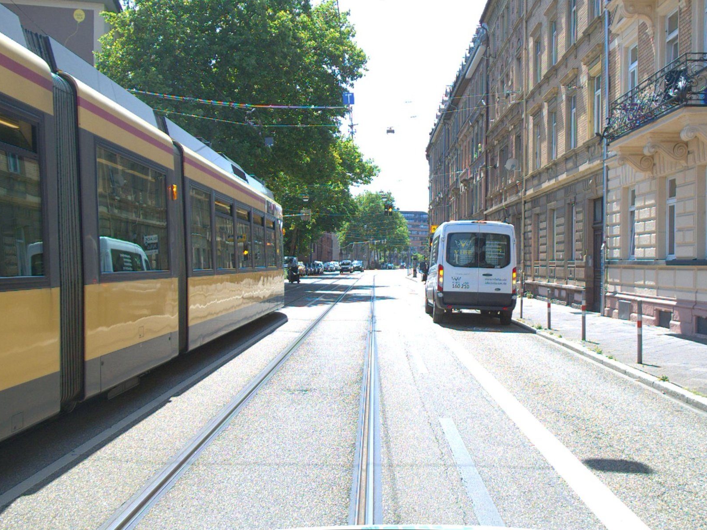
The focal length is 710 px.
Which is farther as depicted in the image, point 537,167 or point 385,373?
point 537,167

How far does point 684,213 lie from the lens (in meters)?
15.1

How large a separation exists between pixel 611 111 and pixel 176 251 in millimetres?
14736

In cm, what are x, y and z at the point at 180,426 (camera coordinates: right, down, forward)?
(-162, 144, 673)

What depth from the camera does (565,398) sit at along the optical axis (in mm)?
8251

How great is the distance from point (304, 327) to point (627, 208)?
9.20 meters

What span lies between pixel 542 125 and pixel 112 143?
2344 centimetres

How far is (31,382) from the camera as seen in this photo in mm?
5192

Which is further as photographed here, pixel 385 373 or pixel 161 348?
pixel 385 373

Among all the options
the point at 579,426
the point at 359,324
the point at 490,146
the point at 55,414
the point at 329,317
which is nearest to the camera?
the point at 55,414

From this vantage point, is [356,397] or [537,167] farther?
[537,167]

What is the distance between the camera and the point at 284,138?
34822 millimetres

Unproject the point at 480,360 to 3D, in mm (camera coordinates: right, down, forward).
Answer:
(2012, 1448, 11268)

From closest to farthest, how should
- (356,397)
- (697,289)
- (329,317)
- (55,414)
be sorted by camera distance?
(55,414), (356,397), (697,289), (329,317)

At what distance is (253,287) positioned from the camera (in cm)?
1474

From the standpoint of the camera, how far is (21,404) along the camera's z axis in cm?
509

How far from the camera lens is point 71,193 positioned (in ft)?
19.5

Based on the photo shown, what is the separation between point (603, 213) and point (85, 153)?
1637 cm

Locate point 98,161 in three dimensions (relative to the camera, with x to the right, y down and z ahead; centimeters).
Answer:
(-234, -91, 664)

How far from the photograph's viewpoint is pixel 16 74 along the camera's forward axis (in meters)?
5.13

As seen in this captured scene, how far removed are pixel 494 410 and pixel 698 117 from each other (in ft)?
27.6

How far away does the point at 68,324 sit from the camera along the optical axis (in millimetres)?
5912

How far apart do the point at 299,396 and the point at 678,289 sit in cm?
1060
